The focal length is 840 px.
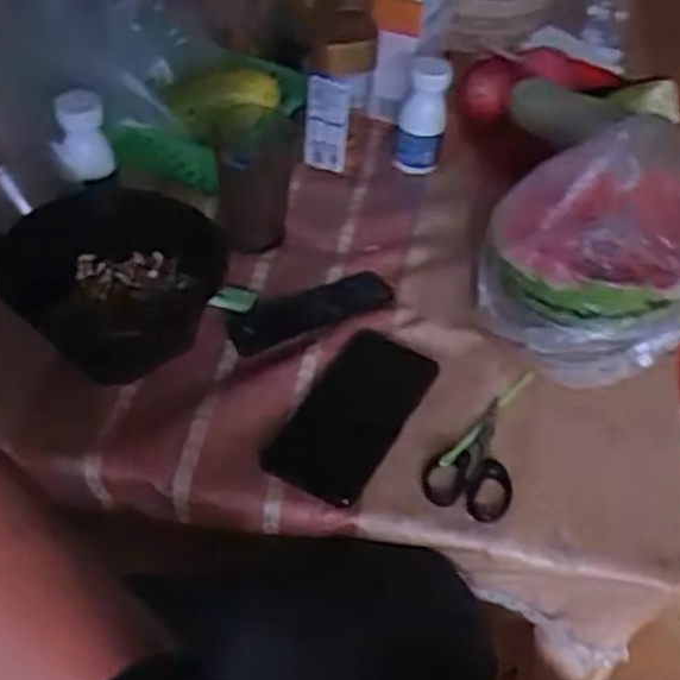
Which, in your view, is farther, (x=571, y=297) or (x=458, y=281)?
(x=458, y=281)

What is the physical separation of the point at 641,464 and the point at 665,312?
0.12 m

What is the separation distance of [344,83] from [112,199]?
0.820ft

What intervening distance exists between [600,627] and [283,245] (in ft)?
1.38

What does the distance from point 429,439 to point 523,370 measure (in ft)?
0.36

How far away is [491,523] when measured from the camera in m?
0.59

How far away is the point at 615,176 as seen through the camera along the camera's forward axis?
2.110 feet

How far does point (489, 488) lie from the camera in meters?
0.61

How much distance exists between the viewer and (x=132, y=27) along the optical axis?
849 millimetres

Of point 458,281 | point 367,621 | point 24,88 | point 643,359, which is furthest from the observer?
point 24,88

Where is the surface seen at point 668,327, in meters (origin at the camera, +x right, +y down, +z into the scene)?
(0.243, -0.009, 0.619)

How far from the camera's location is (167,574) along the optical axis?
564 millimetres

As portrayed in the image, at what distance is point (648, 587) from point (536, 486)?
0.11m

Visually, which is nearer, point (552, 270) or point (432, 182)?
point (552, 270)

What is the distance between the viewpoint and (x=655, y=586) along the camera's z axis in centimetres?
57.2

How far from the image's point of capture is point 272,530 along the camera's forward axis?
1.972 ft

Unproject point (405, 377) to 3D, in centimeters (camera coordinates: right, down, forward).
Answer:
(5.4, 3.1, 67.7)

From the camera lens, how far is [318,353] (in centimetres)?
68.2

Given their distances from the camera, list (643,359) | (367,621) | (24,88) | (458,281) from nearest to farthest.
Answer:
(367,621), (643,359), (458,281), (24,88)

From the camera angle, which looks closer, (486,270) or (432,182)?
(486,270)

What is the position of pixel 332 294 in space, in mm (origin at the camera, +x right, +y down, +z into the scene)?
(-6, -38, 721)

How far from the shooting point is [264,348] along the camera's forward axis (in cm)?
68.7

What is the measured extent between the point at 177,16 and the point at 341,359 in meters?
0.44
